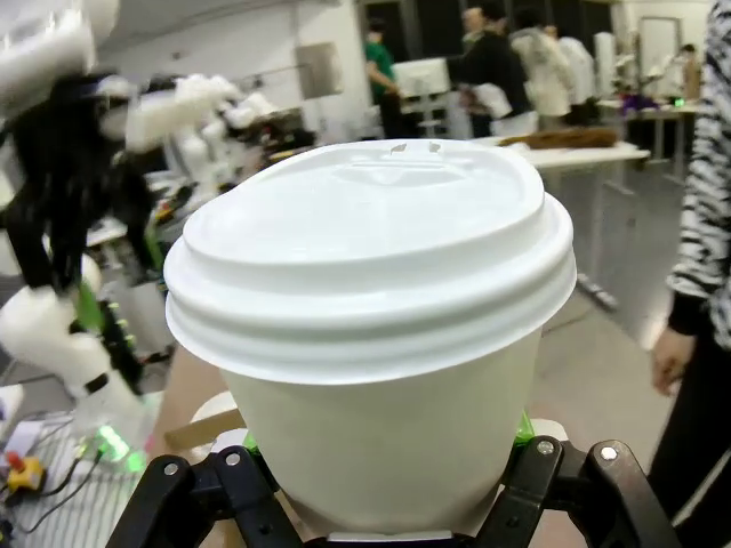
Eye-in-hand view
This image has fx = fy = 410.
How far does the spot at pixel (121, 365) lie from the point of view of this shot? 6.6 feet
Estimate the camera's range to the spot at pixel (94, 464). 2.1 feet
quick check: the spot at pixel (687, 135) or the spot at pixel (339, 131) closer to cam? the spot at pixel (687, 135)
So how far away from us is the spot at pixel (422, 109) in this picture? 16.1 feet
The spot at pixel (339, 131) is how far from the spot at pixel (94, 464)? 20.1 feet
